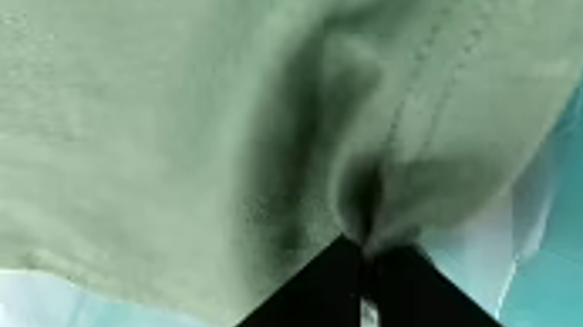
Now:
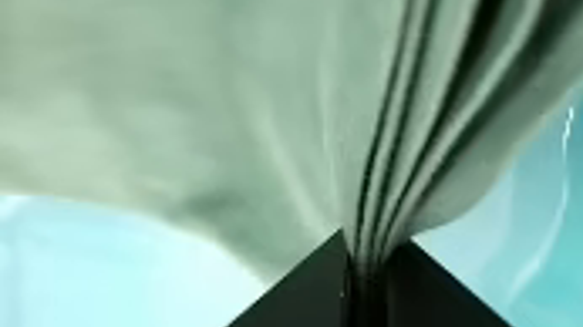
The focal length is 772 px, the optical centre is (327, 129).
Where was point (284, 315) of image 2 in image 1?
on the gripper
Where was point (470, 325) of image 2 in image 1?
on the gripper
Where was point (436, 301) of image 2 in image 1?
on the gripper
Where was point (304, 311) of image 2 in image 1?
on the gripper
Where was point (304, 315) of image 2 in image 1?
on the gripper
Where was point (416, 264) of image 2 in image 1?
on the gripper
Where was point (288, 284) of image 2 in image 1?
on the gripper
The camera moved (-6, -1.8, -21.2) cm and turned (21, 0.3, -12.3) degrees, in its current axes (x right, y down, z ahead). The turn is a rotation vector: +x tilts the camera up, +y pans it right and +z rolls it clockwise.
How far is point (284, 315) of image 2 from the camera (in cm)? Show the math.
In image 1: it moves with the camera, so can't triangulate
Depth by eye ≈ 12.3 cm
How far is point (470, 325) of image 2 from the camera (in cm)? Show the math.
In image 1: it moves with the camera, so can't triangulate
Depth by eye ≈ 11.9 cm
